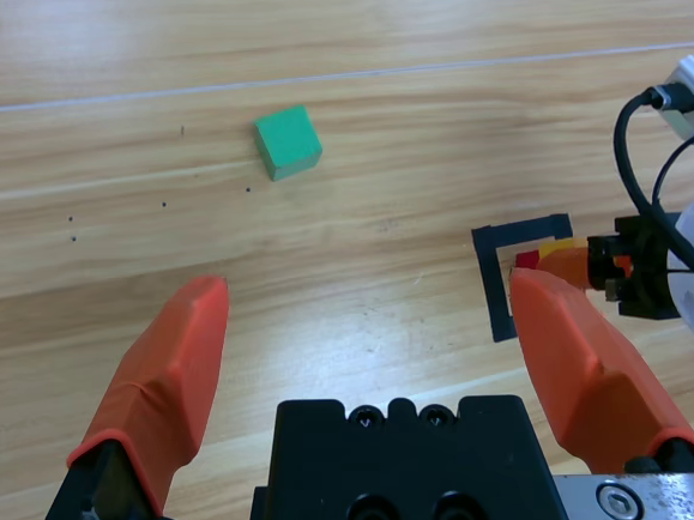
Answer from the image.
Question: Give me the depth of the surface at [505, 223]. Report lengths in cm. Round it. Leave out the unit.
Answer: 43

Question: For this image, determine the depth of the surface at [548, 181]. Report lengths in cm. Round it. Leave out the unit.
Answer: 45

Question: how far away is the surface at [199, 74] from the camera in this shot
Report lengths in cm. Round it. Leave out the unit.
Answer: 39

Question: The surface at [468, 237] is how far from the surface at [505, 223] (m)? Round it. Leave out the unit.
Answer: 0.04

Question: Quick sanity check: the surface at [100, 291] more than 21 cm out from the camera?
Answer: yes

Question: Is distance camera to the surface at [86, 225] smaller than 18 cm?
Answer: no

